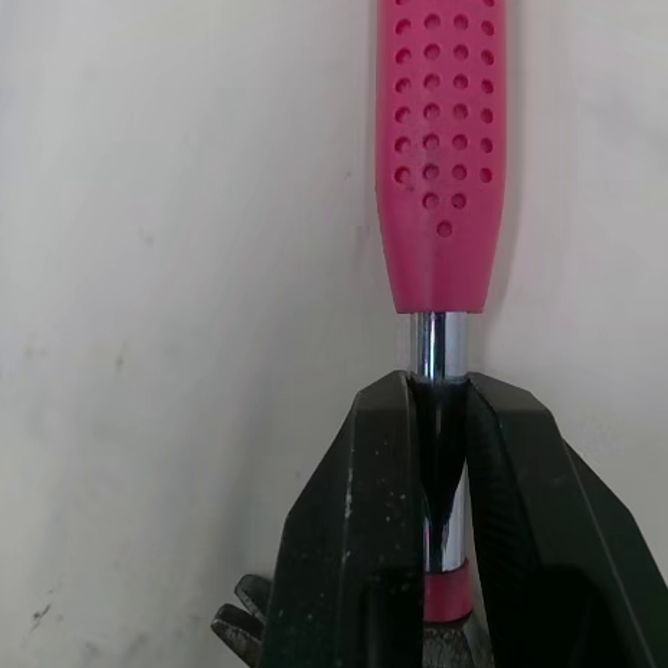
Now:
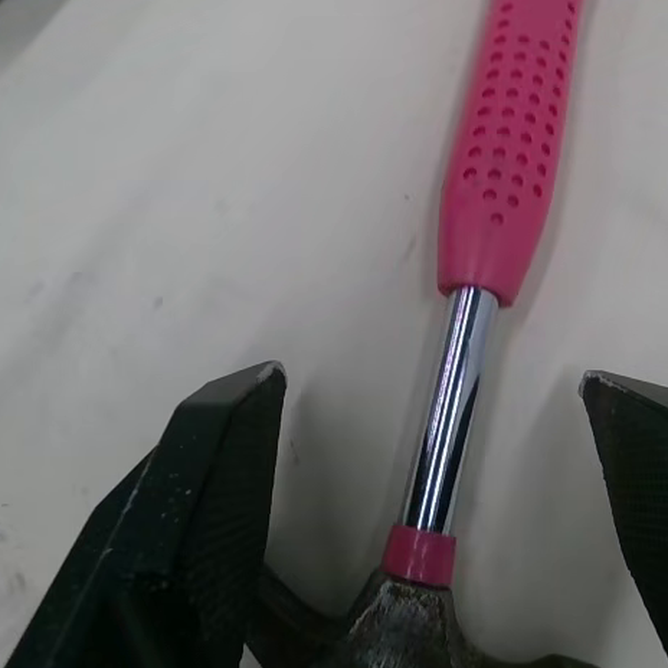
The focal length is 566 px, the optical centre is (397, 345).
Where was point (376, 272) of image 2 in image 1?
[333, 274]
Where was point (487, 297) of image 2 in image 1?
moved
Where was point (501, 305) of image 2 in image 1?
moved
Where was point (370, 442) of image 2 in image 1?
hidden
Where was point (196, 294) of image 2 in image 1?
[153, 345]
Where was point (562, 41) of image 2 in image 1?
out of view
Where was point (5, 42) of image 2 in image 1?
out of view
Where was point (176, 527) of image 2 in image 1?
on the gripper
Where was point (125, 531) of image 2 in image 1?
on the gripper
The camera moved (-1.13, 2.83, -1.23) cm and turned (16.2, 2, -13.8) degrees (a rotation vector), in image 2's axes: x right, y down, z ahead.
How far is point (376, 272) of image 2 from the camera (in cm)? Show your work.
Same point in image 1: (333, 274)
Lens distortion: small
With the camera's turn undone = (333, 274) rotated by (-16.2, -2, 13.8) degrees = (312, 418)
Shift in y = 418 - 272 = 146 px
Pixels from centre = 418 - 345 = 73 px
Depth = (focal length * move down - pixels from centre * move ahead) / shift = (566 * 2.83 - 73 * (-1.23)) / 146 = (1601.78 - (-89.79)) / 146 = 1691.57 / 146 = 11.6 cm
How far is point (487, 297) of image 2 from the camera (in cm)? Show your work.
Same point in image 1: it moved, so can't triangulate
Depth ~ 10.5 cm
